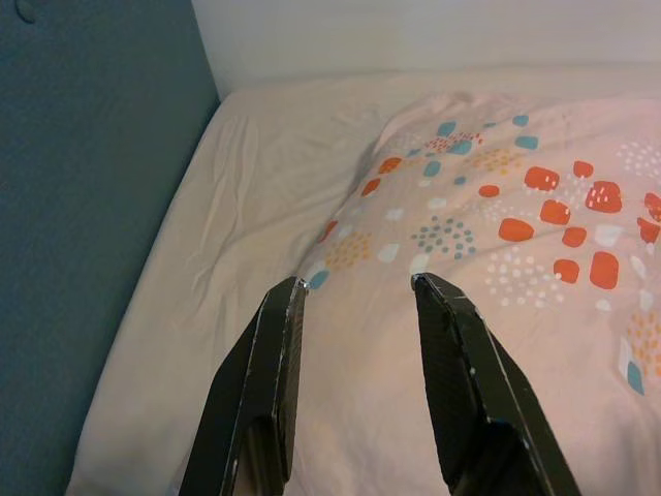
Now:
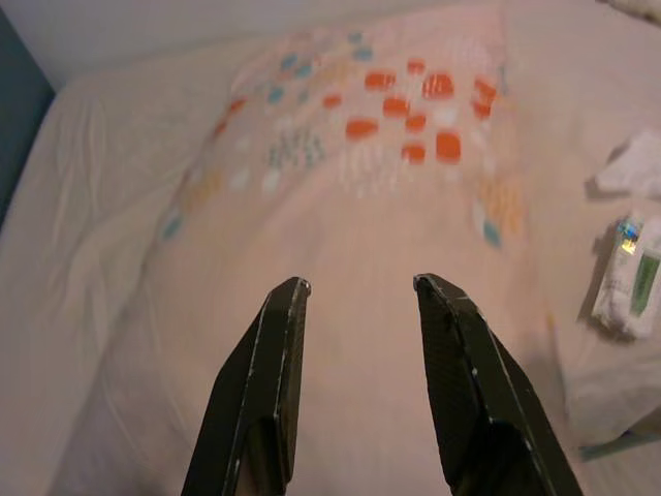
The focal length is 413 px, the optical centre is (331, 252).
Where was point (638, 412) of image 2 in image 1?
out of view
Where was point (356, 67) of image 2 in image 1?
[519, 156]
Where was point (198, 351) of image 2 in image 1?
[329, 414]
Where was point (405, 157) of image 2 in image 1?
[557, 272]
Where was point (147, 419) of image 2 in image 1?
hidden
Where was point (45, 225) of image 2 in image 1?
[197, 228]
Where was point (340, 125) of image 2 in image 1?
[494, 221]
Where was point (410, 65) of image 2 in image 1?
[577, 165]
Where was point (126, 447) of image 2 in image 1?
hidden
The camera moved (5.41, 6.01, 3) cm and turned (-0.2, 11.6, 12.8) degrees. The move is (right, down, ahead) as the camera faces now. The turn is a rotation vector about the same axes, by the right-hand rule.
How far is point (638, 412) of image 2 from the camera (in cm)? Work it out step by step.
In image 1: out of view, so can't triangulate
Estimated depth ≈ 39.3 cm
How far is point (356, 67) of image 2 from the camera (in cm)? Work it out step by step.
In image 1: (519, 156)
Lens distortion: small
With the camera's turn undone = (519, 156) rotated by (0.2, -11.6, -12.8) degrees = (402, 132)
Disparity in y = 132 − 67 = 65 px
Pixels from centre = 132 − 252 = -120 px
Depth = (focal length × move down − pixels from centre × move ahead) / disparity = (413 × 6.01 − (-120) × 3) / 65 = (2482.13 − (-360)) / 65 = 2842.13 / 65 = 43.7 cm
